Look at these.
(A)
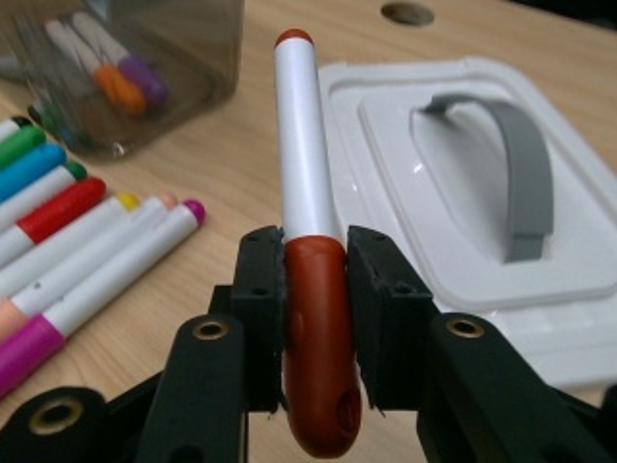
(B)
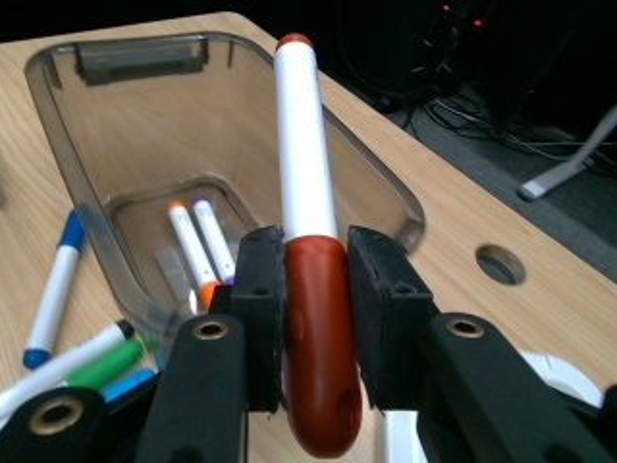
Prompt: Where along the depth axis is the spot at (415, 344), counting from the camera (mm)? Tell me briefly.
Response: Roughly 74 mm from the viewpoint.

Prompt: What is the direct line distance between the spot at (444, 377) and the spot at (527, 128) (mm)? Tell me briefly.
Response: Close to 2190 mm.

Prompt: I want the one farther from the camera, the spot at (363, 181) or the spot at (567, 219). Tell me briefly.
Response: Probably the spot at (567, 219).

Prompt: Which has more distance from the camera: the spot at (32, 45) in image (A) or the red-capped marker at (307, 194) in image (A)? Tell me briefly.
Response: That's the spot at (32, 45) in image (A).

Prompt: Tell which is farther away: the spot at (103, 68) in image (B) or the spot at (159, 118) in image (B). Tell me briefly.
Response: That's the spot at (159, 118) in image (B).

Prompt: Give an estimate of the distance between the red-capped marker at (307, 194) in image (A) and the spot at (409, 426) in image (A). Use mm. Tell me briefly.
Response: That's roughly 116 mm.

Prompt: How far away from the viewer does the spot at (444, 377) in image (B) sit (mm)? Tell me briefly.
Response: Somewhere near 63 mm.

